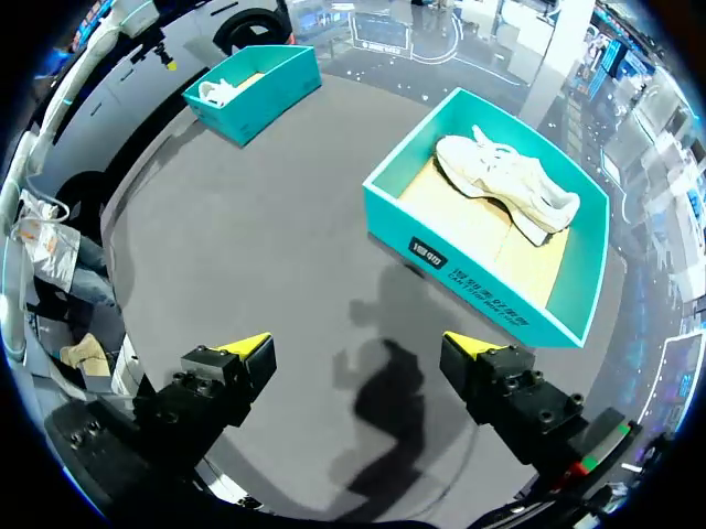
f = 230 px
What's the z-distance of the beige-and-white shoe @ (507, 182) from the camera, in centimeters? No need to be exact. 31 centimeters
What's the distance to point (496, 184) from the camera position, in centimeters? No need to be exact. 32 centimeters
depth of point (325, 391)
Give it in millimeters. 326 millimeters
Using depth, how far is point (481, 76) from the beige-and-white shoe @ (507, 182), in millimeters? 273 millimeters
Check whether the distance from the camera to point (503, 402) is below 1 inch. nope
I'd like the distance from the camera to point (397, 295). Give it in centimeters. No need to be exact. 36 centimeters
